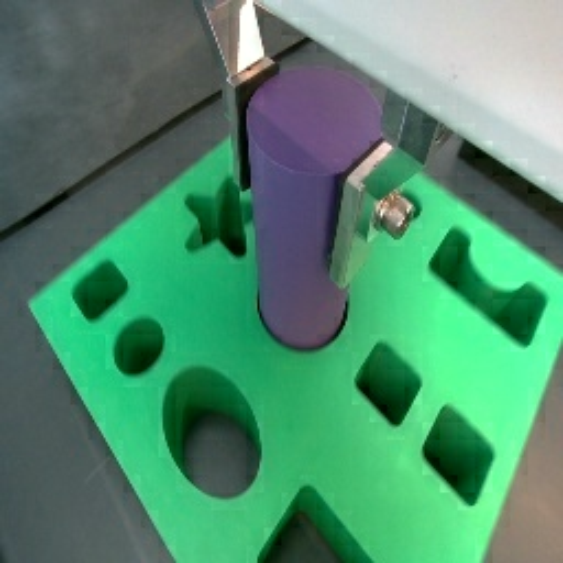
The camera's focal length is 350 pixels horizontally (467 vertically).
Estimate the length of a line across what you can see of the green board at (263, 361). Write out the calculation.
Physical size ≈ 25.8 cm
Edge pixels: (43, 325), (538, 407)
Size in the image = √((538 - 43)² + (407 - 325)²) = 502 px
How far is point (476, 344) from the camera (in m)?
0.183
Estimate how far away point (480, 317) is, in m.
0.190
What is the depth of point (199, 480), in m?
0.198
